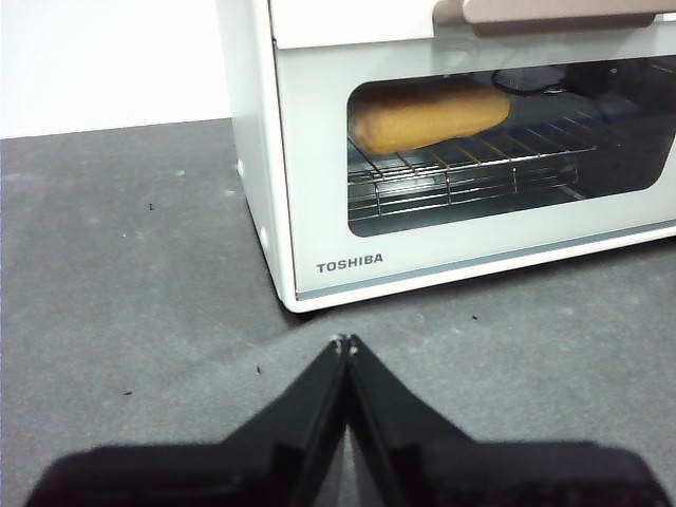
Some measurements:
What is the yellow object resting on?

A wire rack

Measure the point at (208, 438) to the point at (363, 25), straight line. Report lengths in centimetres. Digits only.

21.6

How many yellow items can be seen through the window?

One

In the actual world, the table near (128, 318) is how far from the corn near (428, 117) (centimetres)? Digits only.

23.6

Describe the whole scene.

A white appliance with a windowed front door stands on a dark grey surface, with a white background behind it. Through the window, a long yellow item that looks like corn can be seen lying on a metal rack. Dark gripper fingers reach in from the bottom of the view.

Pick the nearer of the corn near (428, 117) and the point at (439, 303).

corn near (428, 117)

